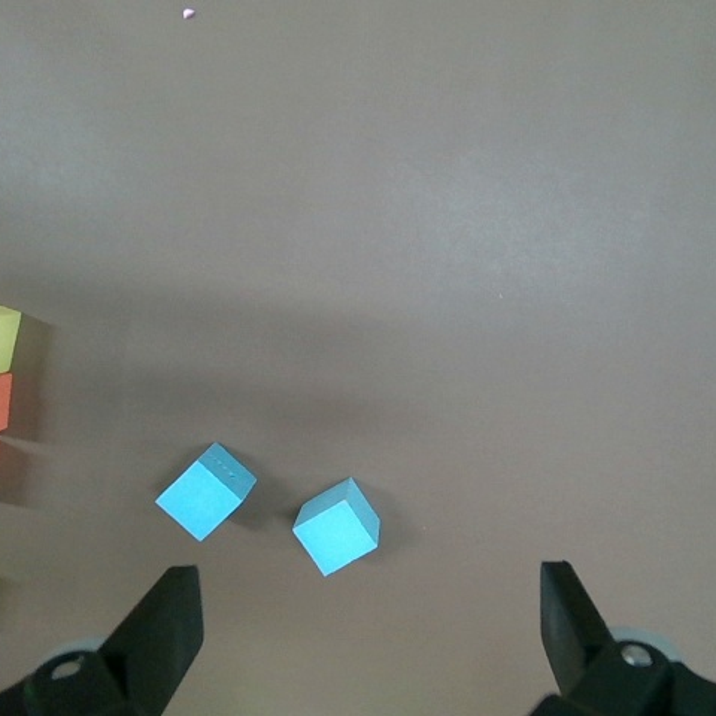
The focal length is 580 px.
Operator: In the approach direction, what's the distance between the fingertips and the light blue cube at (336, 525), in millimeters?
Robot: Approximately 378 mm.
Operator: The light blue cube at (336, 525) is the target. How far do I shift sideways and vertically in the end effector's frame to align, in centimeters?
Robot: In the gripper's frame, pointing the fingers straight at the light blue cube at (336, 525) calls for a shift of 5.7 cm left and 14.4 cm down.
